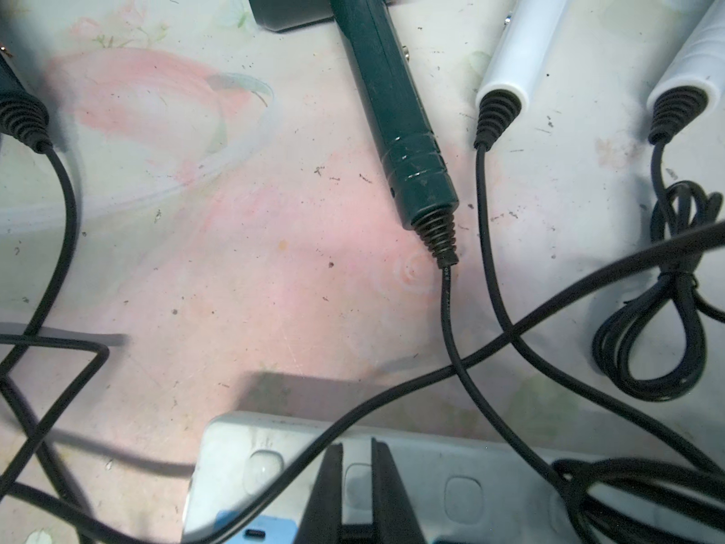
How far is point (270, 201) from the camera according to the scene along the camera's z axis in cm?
19.6

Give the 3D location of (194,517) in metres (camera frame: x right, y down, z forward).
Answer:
(-0.069, 0.094, 0.119)

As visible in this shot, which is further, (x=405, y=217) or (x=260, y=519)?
(x=405, y=217)

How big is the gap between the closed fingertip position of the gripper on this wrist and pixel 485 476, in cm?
7.0

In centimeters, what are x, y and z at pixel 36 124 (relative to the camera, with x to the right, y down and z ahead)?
(-20.9, -8.8, 18.8)

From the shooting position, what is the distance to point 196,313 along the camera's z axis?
173 mm

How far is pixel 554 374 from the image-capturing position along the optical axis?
164mm

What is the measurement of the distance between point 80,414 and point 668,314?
0.329 meters

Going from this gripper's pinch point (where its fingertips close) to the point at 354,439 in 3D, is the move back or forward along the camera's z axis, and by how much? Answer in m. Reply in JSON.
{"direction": "forward", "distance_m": 0.036}

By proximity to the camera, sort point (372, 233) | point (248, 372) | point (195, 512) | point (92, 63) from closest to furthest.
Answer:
point (195, 512)
point (248, 372)
point (372, 233)
point (92, 63)

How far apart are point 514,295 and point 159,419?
20.6cm

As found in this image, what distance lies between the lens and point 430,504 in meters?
0.124

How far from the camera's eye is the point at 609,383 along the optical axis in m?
0.168

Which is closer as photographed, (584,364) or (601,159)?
(584,364)

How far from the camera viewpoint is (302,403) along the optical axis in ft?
0.527

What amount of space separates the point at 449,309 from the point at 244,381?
4.65 inches

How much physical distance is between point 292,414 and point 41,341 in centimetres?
14.5

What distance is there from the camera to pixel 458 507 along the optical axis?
0.408ft

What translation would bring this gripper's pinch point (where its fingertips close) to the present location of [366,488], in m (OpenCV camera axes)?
(0.005, 0.030, 0.031)

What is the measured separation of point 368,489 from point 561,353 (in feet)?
0.405

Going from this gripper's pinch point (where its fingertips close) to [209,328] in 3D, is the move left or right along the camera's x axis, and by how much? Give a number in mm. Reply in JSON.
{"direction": "left", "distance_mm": 84}

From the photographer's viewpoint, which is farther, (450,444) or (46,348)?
(46,348)

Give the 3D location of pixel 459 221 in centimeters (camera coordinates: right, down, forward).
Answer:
(6.0, -2.9, 19.3)

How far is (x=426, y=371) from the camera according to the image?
16.7cm

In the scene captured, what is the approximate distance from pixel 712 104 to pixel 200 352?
1.142ft

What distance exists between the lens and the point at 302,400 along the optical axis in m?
0.161

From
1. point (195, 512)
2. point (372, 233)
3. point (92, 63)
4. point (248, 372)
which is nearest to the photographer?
point (195, 512)
